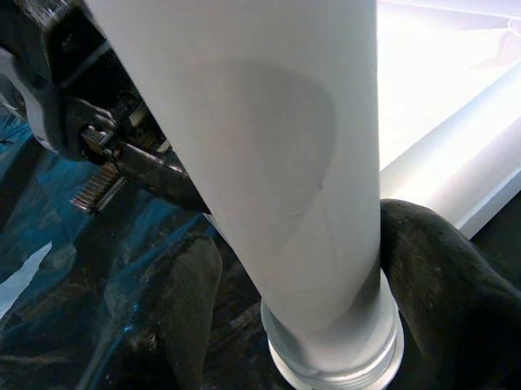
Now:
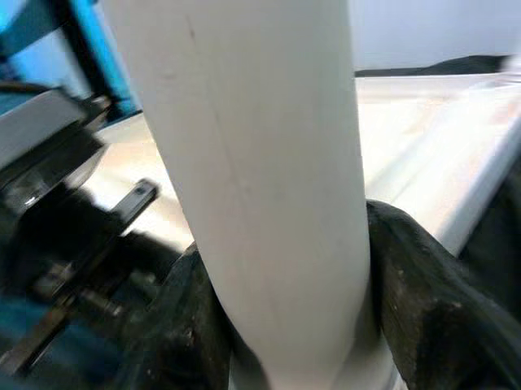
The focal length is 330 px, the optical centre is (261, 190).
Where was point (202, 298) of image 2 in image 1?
on the gripper
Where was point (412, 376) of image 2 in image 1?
on the gripper
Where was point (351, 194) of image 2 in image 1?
moved
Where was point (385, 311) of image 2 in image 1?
on the gripper
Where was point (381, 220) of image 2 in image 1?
on the gripper
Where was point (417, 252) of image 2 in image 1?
on the gripper
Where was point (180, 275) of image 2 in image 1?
on the gripper
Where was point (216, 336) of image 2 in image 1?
on the gripper
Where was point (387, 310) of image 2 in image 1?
on the gripper
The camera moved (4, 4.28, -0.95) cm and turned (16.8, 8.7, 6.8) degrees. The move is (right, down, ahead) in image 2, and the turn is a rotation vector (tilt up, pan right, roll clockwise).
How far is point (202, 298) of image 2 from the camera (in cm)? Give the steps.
Match in image 1: it moves with the camera, so can't triangulate
Depth by eye: about 6.2 cm
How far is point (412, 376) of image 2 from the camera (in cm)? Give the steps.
Match in image 1: it moves with the camera, so can't triangulate
Depth by eye: about 6.1 cm
